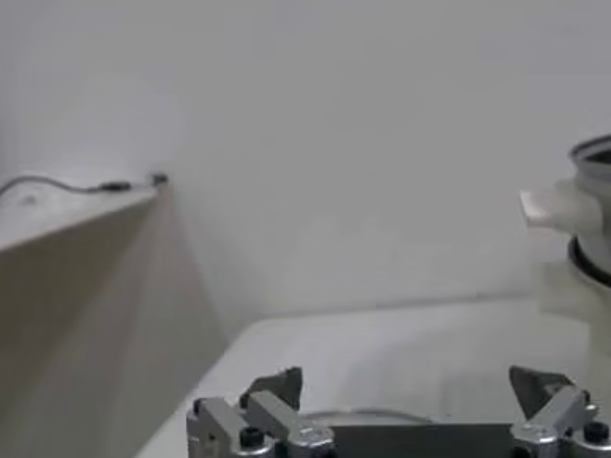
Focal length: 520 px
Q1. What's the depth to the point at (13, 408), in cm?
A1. The camera is 90.5 centimeters from the point at (13, 408).

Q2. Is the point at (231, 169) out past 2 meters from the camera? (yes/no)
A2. No

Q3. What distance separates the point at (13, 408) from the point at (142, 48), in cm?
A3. I'd say 61.8 centimeters.

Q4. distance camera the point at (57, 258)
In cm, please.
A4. It's roughly 82.1 centimeters from the lens.

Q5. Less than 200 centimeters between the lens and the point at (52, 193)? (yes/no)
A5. Yes

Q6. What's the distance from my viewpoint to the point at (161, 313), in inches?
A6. 31.6 inches or so.

